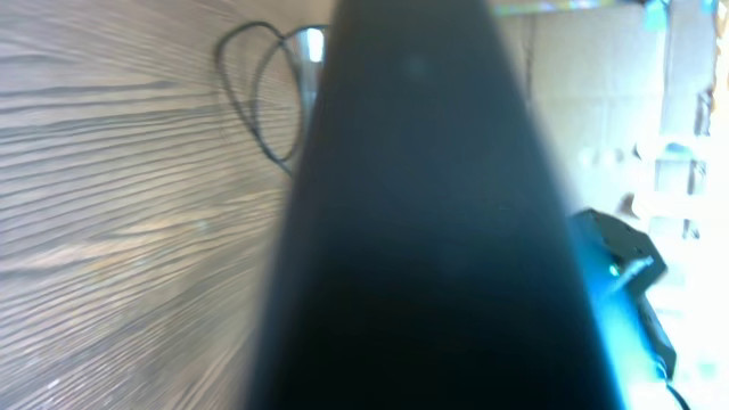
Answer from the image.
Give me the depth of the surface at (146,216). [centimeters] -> It's roughly 30.2 centimeters from the lens.
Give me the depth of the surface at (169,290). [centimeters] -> It's roughly 32.7 centimeters from the lens.
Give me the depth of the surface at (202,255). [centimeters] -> It's roughly 37.0 centimeters from the lens.
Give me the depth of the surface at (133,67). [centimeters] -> It's roughly 28.9 centimeters from the lens.
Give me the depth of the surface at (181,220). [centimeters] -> It's roughly 34.3 centimeters from the lens.
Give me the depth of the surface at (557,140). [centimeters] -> It's roughly 97.0 centimeters from the lens.
